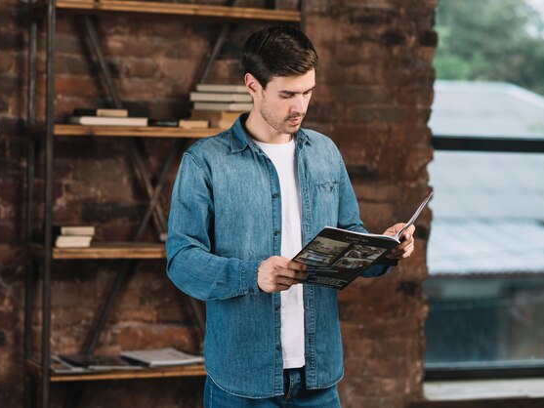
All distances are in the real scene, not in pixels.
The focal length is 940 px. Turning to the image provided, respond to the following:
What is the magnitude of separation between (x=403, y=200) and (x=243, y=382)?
1800mm

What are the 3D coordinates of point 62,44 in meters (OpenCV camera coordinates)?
(-0.81, -0.62, 3.63)

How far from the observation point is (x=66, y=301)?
371 cm

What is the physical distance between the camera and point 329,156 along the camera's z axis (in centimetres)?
259

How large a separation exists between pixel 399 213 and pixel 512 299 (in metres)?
0.87

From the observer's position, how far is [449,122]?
4325mm

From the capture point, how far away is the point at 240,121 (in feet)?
8.30

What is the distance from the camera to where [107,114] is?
3445 millimetres

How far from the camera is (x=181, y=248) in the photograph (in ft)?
7.73

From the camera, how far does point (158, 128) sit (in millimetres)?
3443

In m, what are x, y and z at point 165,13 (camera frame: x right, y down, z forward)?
(-0.39, -0.71, 3.49)

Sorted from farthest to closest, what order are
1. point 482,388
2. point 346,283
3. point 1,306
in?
1. point 482,388
2. point 1,306
3. point 346,283

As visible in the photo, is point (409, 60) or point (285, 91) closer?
point (285, 91)

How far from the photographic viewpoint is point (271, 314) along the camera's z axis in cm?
240

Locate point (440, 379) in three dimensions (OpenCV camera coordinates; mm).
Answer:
(780, 810, 4371)

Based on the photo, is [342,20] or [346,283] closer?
[346,283]

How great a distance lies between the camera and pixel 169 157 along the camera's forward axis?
3742 mm

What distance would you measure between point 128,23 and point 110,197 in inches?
27.0

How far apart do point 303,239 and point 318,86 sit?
1.57m

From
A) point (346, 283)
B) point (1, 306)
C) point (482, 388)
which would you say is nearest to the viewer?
point (346, 283)

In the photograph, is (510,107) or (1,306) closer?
(1,306)

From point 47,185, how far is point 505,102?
2.20m

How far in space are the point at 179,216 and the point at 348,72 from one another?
1740 millimetres
